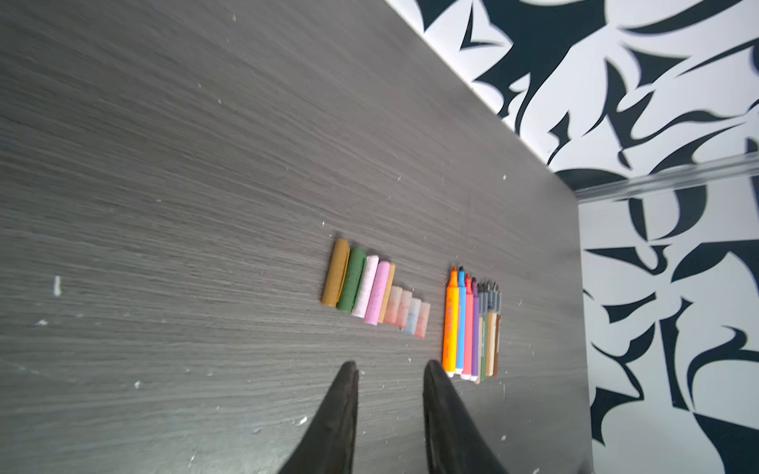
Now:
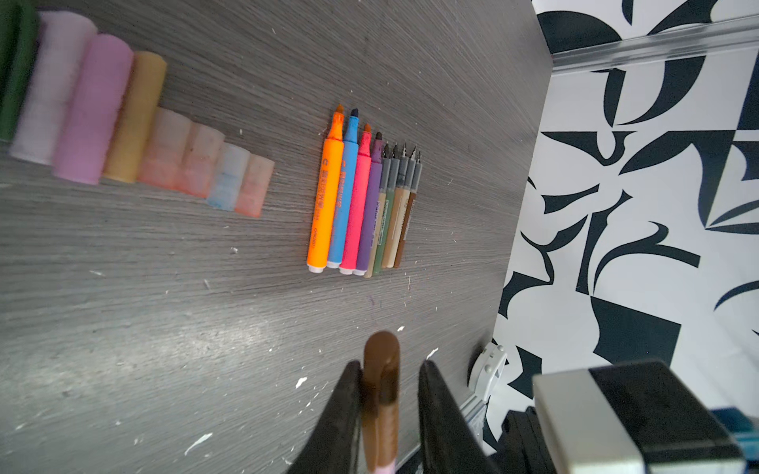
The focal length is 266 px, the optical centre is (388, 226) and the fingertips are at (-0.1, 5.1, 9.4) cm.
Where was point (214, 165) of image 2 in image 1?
[408, 310]
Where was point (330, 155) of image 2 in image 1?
[452, 296]
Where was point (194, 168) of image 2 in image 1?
[402, 313]
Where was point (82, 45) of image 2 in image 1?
[376, 267]
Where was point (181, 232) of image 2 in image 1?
[390, 349]
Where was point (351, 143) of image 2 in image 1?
[462, 287]
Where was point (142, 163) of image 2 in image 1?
[386, 313]
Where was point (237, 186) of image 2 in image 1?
[416, 320]
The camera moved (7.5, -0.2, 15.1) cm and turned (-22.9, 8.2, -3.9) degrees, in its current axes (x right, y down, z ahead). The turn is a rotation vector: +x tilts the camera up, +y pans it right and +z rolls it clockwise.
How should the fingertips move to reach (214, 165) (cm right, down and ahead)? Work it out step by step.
Same point in image 1: (408, 310)
Lens distortion: small
Corrected for the turn = (408, 310) rotated by (22.9, -8.2, 3.9) degrees = (367, 201)
Parallax in x = 367 − 214 = 153 px
Pixels from centre = 367 − 388 = -21 px
Depth = (focal length × move right − pixels from centre × move ahead) / parallax = (266 × 7.5 − (-21) × 15.1) / 153 = (1995 − (-317.1)) / 153 = 2312.1 / 153 = 15.1 cm
Right of the camera ≈ -10.0 cm
Down from the camera ≈ -3.3 cm
From the fingertips = (right, down, depth) − fingertips = (-10.0, -3.3, 15.1) − (-0.1, 5.1, 9.4) = (-9.9, -8.4, 5.7) cm
Between the fingers? no
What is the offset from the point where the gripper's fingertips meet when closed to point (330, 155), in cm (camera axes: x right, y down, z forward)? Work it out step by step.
Same point in image 1: (452, 296)
Lens distortion: small
Corrected for the turn = (452, 296) rotated by (22.9, -8.2, 3.9) degrees = (410, 190)
Parallax in x = 410 − 330 = 80 px
Pixels from centre = 410 − 388 = 22 px
Depth = (focal length × move right − pixels from centre × move ahead) / parallax = (266 × 7.5 − 22 × 15.1) / 80 = (1995 − 332.2) / 80 = 1662.8 / 80 = 20.8 cm
Right of the camera ≈ -4.6 cm
Down from the camera ≈ -5.3 cm
From the fingertips = (right, down, depth) − fingertips = (-4.6, -5.3, 20.8) − (-0.1, 5.1, 9.4) = (-4.5, -10.4, 11.4) cm
Between the fingers? no
